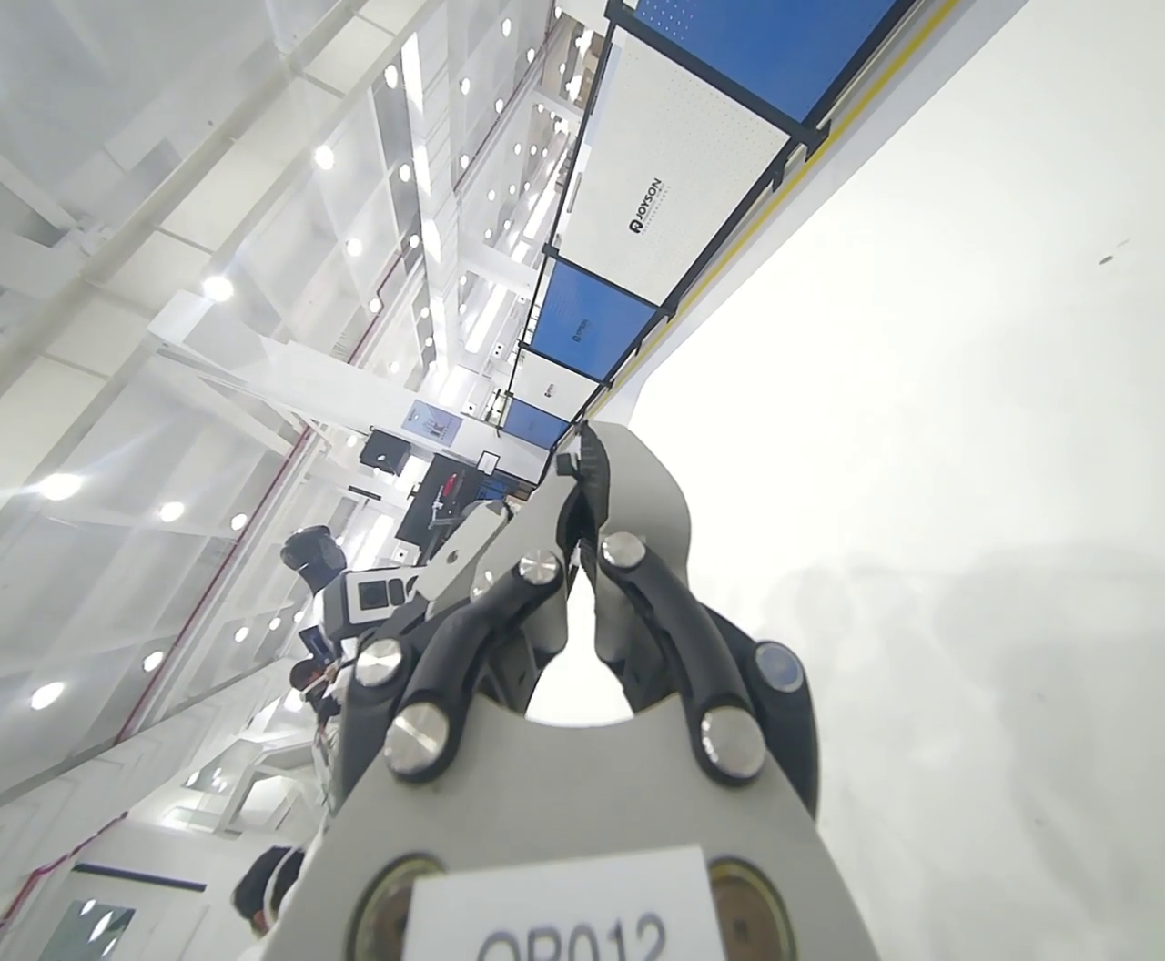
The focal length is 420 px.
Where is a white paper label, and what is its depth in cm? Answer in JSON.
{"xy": [644, 905], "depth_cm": 4.7}
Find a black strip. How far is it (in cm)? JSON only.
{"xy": [184, 885], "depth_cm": 383.8}
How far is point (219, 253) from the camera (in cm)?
353.7
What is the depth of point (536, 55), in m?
5.836
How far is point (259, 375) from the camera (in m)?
3.891
